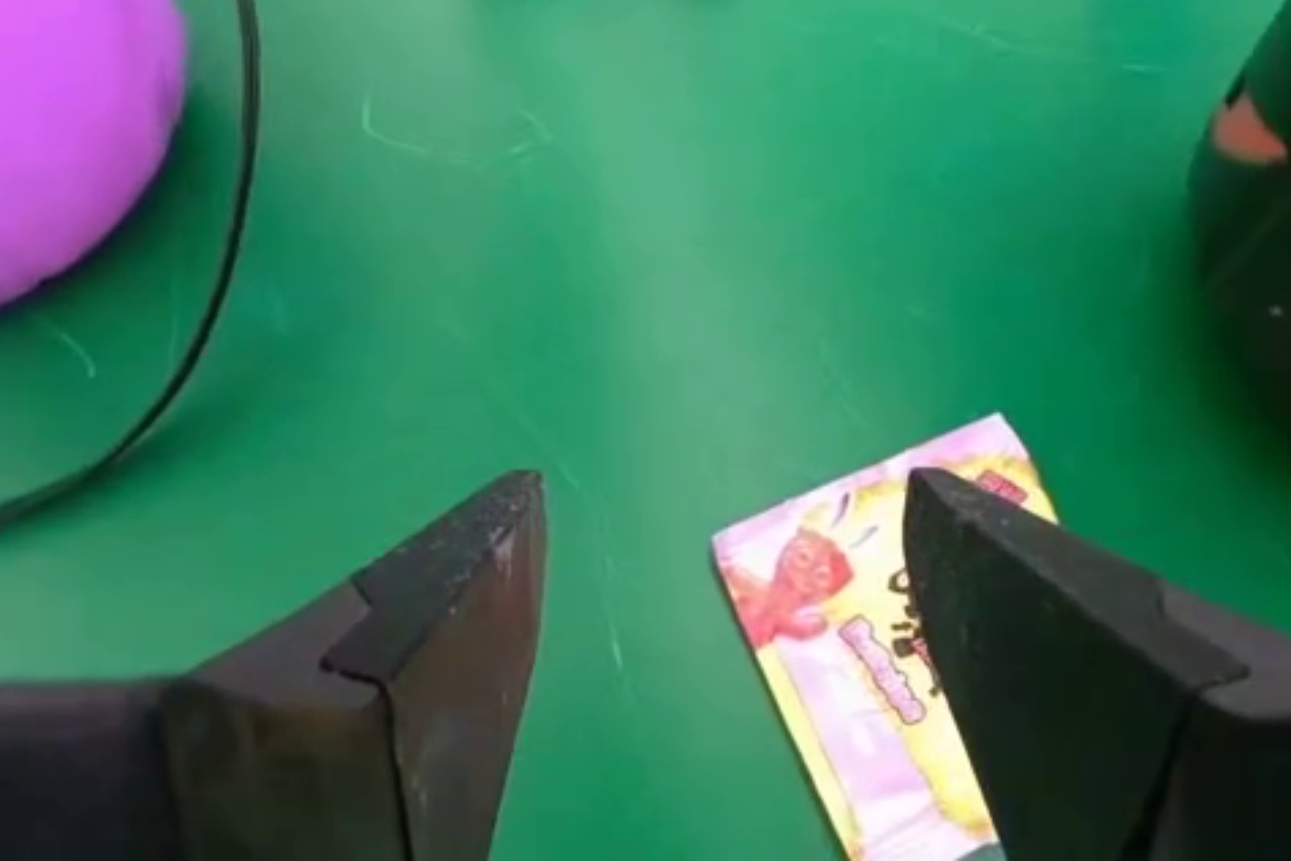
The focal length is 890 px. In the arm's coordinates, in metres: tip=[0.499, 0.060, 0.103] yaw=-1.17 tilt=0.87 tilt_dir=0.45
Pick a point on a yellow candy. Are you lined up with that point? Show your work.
Yellow candy: at (879, 631)
Spot straight below the gripper: (712, 668)
Gap right in the image: about 0.037 m
Gap up in the image: about 0.007 m
Image right, in the arm's axes = (cos(yaw), sin(yaw)) = (cos(-1.17), sin(-1.17)) = (0.390, -0.921)
Image up, in the arm's axes = (-sin(yaw), cos(yaw)) = (0.921, 0.390)
Move = gap right * image right + gap up * image up = 0.037 * (0.390, -0.921) + 0.007 * (0.921, 0.390) = (0.021, -0.031) m
Target = tip + move = (0.499, 0.060) + (0.021, -0.031) = (0.520, 0.029) m
Distance to move = sqrt(0.021^2 + (-0.031)^2) = 0.037 m
Lined up (within 0.02 m)? 0.037 >= 0.02, so no
